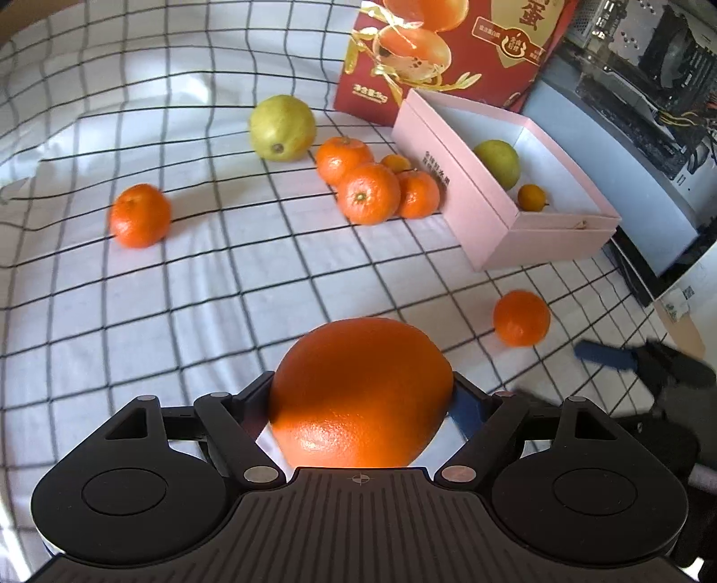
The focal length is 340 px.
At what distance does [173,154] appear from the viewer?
0.851 feet

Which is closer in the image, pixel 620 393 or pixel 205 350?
pixel 205 350

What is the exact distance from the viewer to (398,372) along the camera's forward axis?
11.5 centimetres

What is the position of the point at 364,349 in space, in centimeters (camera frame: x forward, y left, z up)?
(11.9, -0.2, -1.9)

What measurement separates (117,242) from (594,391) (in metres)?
0.391

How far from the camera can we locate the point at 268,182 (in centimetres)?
26.3

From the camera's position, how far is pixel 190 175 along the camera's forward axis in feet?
0.813

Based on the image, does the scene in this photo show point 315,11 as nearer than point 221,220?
No

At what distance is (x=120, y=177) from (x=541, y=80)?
53.2 centimetres

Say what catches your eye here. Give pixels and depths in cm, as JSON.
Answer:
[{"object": "tabletop", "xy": [179, 292], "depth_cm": 18.9}, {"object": "large orange", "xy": [361, 390], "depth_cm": 11.1}, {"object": "pink box", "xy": [493, 224], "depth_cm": 23.0}]

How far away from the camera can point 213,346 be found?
0.177m

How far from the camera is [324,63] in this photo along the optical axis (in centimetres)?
33.9

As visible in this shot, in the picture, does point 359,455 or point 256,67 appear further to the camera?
point 256,67

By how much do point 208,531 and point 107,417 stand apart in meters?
0.146

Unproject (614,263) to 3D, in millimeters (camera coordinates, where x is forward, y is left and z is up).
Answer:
(341, -333, 40)

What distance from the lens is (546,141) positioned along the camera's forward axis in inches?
13.74

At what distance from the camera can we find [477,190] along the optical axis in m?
0.238

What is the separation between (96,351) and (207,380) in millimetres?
77
